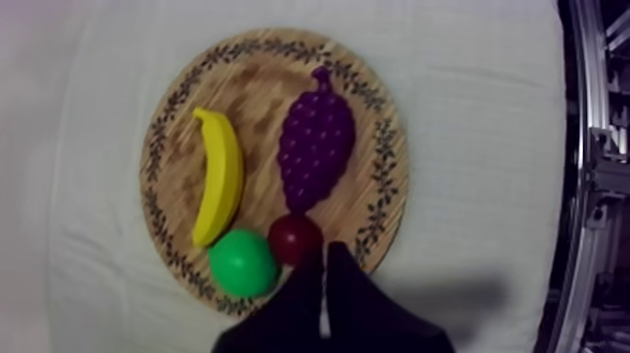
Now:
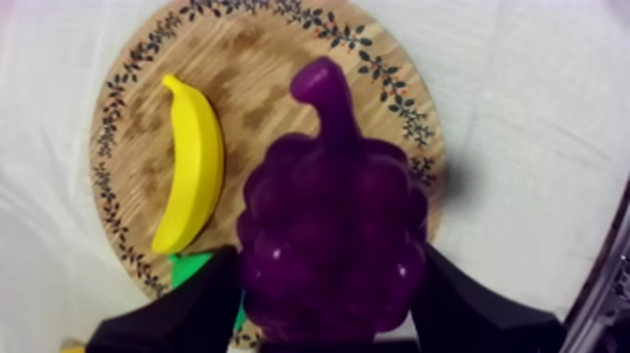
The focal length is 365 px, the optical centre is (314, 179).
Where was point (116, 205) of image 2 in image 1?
[163, 218]
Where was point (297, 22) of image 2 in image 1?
[280, 53]
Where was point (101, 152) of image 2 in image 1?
[149, 178]
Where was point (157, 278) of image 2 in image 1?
[198, 274]
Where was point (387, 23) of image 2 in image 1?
[338, 39]
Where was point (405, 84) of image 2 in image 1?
[358, 73]
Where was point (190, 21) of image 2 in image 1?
[209, 69]
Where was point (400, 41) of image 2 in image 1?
[349, 47]
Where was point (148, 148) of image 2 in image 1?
[186, 168]
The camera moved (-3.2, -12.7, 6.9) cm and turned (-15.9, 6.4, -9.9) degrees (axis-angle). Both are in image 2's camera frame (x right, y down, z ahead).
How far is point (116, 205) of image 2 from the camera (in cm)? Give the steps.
Same point in image 1: (163, 218)
Lens distortion: too large to triangulate
Depth by eye ≈ 32.0 cm
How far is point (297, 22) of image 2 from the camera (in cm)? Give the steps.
Same point in image 1: (280, 53)
Lens distortion: too large to triangulate
Depth by eye ≈ 25.9 cm
